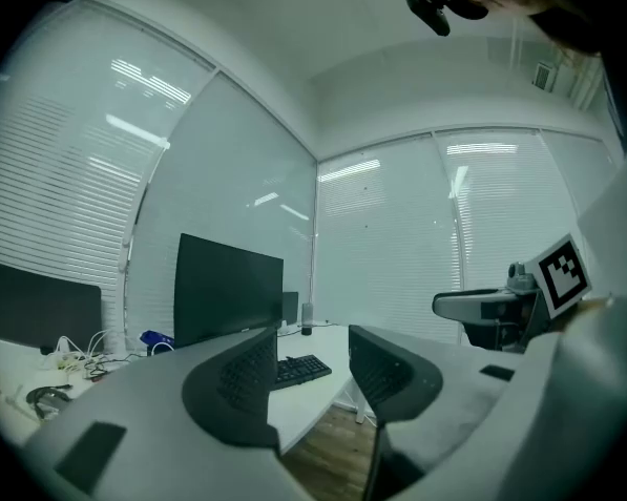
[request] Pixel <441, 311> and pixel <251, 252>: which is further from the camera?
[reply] That's pixel <251, 252>.
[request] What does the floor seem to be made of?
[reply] Wood or wood-look planks
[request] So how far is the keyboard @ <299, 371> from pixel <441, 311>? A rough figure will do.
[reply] My estimate is 53 centimeters.
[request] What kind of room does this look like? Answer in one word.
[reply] Office
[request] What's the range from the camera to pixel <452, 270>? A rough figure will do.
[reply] I'd estimate 86 centimeters.
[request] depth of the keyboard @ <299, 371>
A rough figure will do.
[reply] Estimated at 48 centimeters.
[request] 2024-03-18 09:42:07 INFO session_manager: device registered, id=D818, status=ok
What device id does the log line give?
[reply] The log line gives the device id as D818.
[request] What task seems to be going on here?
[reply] The gripper is open with nothing held between its jaws, so no particular task is clear yet.
